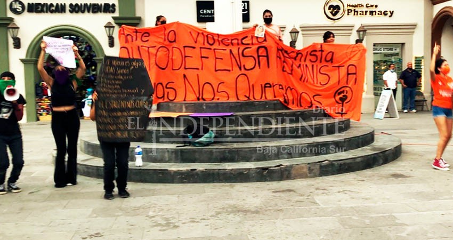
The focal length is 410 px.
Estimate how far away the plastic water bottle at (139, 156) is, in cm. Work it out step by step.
Edges: (138, 145), (138, 166)
Real span ≈ 32.3 cm
Span in the image = 166 - 145 = 21 px
Depth = focal length × real span / span in the image = 410 × 32.3 / 21 = 630.6 cm
